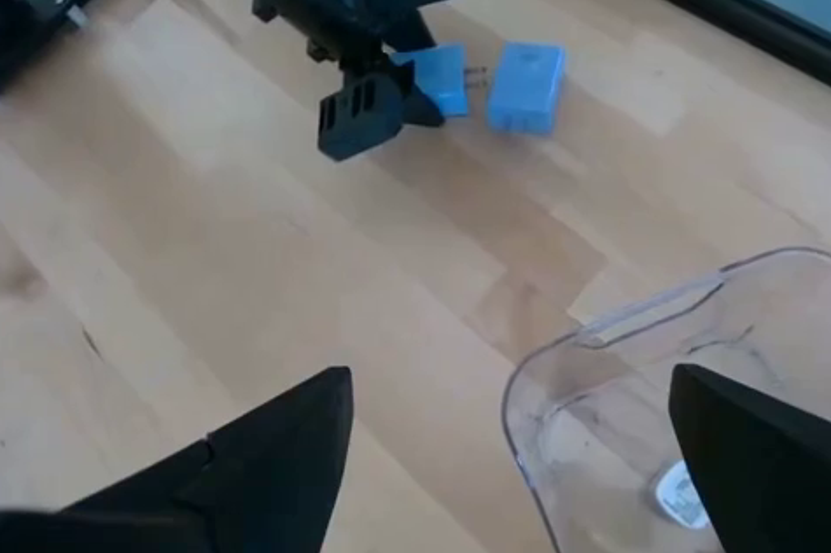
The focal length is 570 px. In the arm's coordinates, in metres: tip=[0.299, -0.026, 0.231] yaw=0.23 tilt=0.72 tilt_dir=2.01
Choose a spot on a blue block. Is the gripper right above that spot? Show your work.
Blue block: pixel (523, 98)
Going straight down, the gripper lands at: (557, 460)
Offset right in the picture ~ -0.011 m
Offset up in the picture ~ 0.238 m
Picture right, in the arm's axes = (cos(yaw), sin(yaw)) = (cos(0.23), sin(0.23)) = (0.974, 0.228)
Picture up, in the arm's axes = (-sin(yaw), cos(yaw)) = (-0.228, 0.974)
Move = offset right * picture right + offset up * picture up = -0.011 * (0.974, 0.228) + 0.238 * (-0.228, 0.974) = (-0.065, 0.229) m
Goal = tip + move = (0.299, -0.026) + (-0.065, 0.229) = (0.234, 0.203) m
Length of the move = sqrt((-0.065)**2 + 0.229**2) = 0.238 m
Lined up (within 0.02 m)? 0.238 >= 0.02, so no
